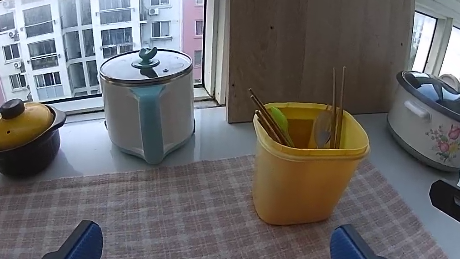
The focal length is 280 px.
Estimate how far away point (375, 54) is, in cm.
61.5
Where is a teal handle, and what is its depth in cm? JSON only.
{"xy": [150, 116], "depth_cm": 40.4}
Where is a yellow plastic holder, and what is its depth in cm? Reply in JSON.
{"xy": [299, 184], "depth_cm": 32.5}
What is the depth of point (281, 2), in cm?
51.1
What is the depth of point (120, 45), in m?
0.599
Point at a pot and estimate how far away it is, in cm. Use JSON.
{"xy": [433, 120], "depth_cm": 44.6}
